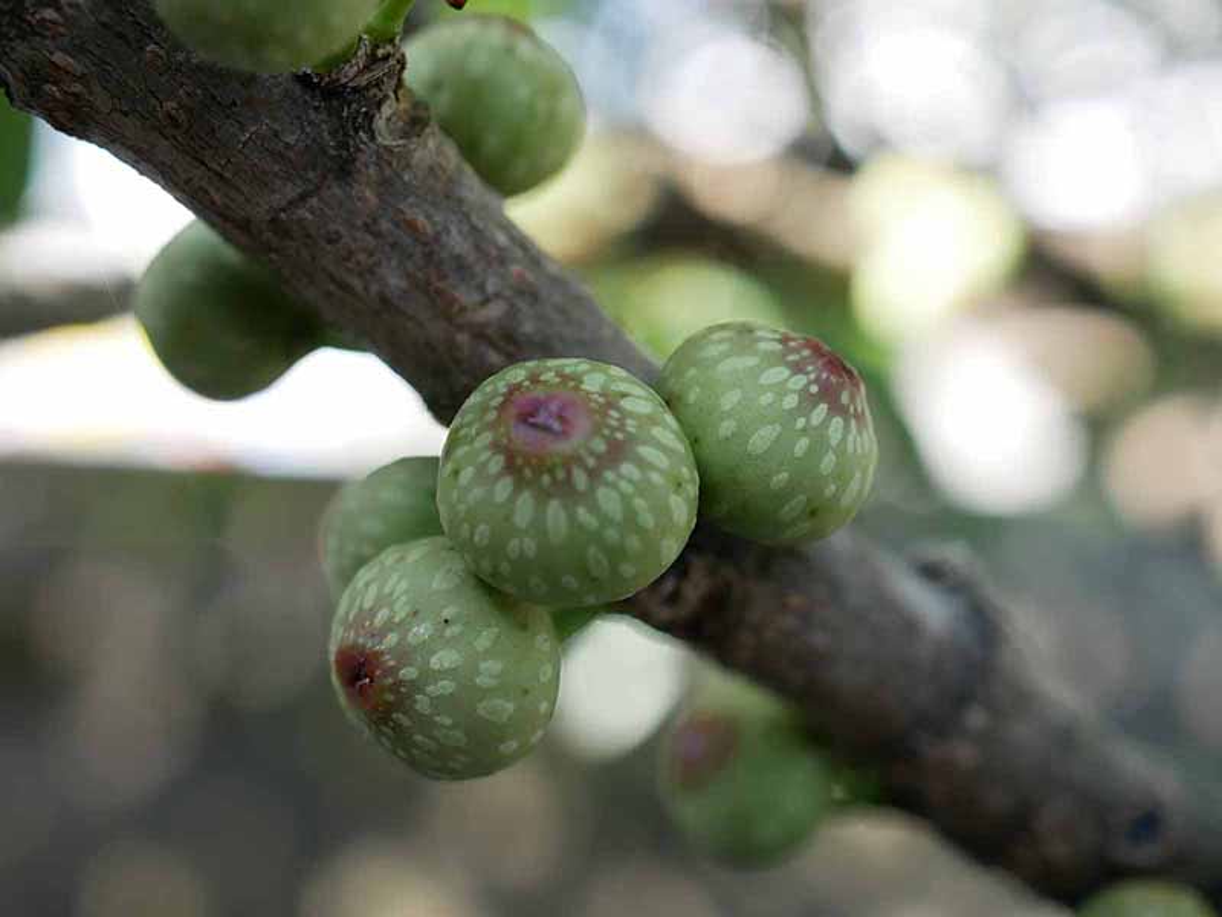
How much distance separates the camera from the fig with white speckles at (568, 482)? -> Approx. 11.5 cm.
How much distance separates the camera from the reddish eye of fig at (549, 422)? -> Approx. 11.5 cm.
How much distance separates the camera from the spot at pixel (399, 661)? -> Approx. 12.0 cm.
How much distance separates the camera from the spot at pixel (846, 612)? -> Approx. 15.4 cm.
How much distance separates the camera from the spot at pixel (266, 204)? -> Approx. 11.9 cm.
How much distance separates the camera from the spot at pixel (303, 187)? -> Approx. 11.8 cm.
